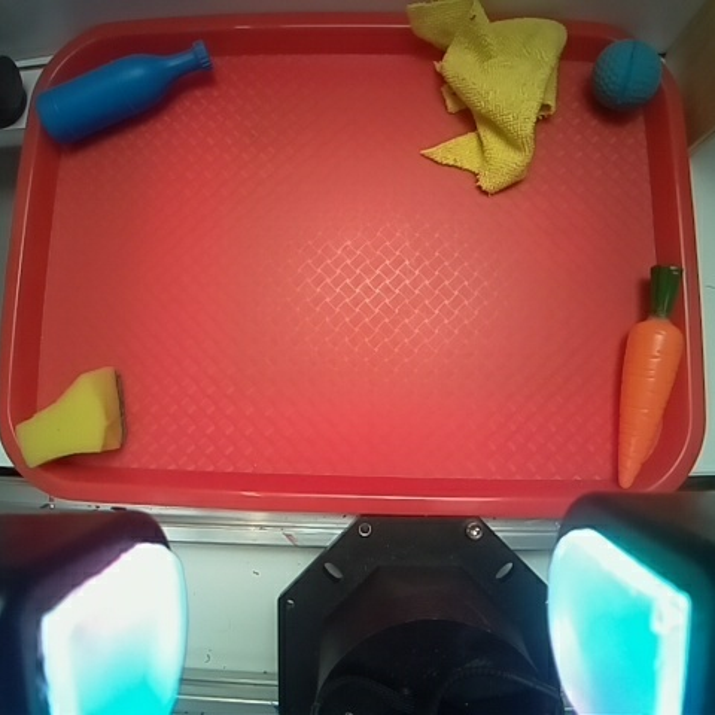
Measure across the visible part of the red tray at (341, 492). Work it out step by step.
Actual span ≈ 40.5 cm
Edges: (11, 252), (696, 274)
Apparent span = √((696 − 11)² + (274 − 252)²) = 685 px
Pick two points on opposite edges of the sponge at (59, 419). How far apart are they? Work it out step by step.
Actual span ≈ 6.4 cm
Edges: (15, 429), (120, 406)
Apparent span = √((120 − 15)² + (429 − 406)²) = 107 px
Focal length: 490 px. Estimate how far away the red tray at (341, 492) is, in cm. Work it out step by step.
Depth = focal length × actual span ÷ apparent span = 490 × 40.5 ÷ 685 = 29.0 cm
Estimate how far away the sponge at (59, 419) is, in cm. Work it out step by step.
Depth = focal length × actual span ÷ apparent span = 490 × 6.4 ÷ 107 = 29.3 cm
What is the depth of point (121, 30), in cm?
30.2
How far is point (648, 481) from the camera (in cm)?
26.5
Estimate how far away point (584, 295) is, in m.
0.287
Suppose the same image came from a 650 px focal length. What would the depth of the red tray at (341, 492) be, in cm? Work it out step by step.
Depth = focal length × actual span ÷ apparent span = 650 × 40.5 ÷ 685 = 38.4 cm
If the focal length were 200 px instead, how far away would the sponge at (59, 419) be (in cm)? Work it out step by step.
Depth = focal length × actual span ÷ apparent span = 200 × 6.4 ÷ 107 = 12.0 cm
